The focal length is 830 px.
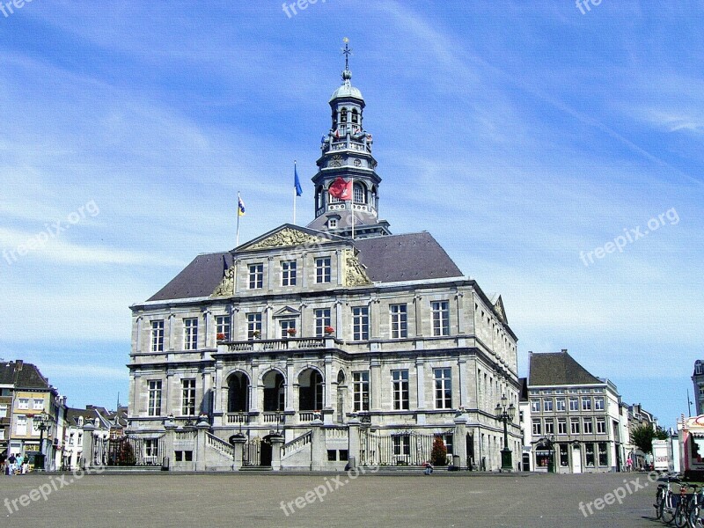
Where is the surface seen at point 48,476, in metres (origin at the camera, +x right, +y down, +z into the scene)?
(-14.97, 10.50, 41.06)

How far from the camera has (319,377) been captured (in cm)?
5319

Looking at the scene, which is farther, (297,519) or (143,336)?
(143,336)

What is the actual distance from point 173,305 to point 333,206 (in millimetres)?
18659

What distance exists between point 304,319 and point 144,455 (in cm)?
1417

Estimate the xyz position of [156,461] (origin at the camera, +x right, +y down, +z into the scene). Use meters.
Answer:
(-11.53, 11.63, 48.94)

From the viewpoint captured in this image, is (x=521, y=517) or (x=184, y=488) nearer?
(x=521, y=517)

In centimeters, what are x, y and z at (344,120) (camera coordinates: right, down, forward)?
(-66, -1275, 7369)

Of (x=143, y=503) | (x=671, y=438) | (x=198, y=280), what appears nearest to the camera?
(x=143, y=503)

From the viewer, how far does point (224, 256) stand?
62469 millimetres

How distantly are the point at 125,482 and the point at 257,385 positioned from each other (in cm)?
1989

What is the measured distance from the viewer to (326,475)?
3794 cm

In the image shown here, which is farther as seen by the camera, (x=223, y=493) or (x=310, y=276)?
(x=310, y=276)

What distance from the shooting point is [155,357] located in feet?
193

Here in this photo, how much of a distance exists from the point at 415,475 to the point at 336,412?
12.6 m

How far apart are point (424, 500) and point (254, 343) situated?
3232 cm

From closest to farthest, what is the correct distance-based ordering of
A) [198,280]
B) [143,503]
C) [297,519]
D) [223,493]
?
[297,519] → [143,503] → [223,493] → [198,280]

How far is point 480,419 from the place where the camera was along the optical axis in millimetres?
52062

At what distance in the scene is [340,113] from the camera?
241 ft

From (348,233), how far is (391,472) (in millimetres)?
30924

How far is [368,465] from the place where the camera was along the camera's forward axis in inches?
1806

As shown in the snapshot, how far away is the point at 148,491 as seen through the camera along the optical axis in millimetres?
25594

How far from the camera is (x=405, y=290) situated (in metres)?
53.6
